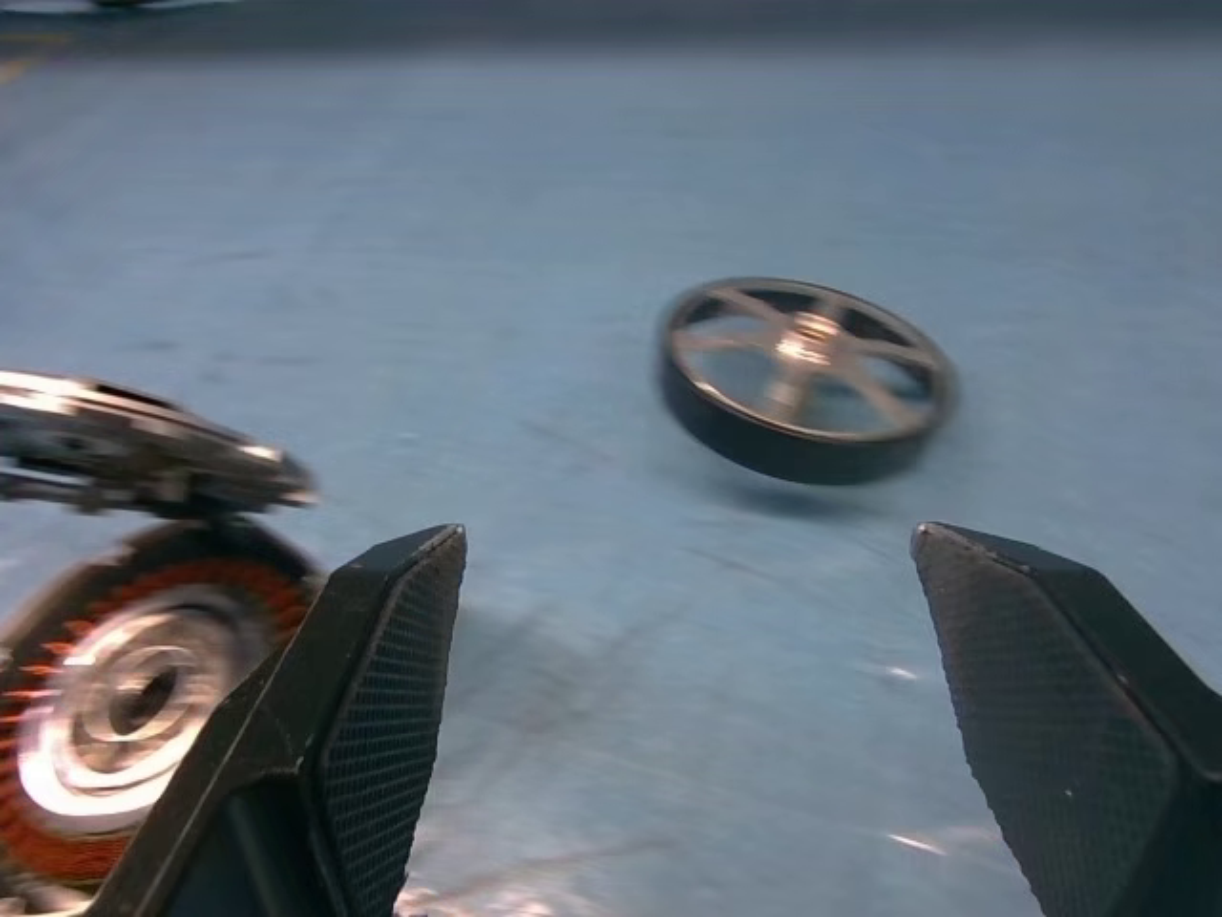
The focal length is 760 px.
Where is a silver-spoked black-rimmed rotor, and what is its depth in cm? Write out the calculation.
Position in the image: (799, 381)
Edges: (663, 351), (948, 415)
Size in pixels = √((948 - 663)² + (415 - 351)²) = 292 px
Real size ≈ 9.0 cm
Depth = focal length · real size / size in pixels = 760 · 9.0 / 292 = 23.4 cm
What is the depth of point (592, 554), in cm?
22.4
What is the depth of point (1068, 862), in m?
0.071
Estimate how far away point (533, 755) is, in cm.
18.4
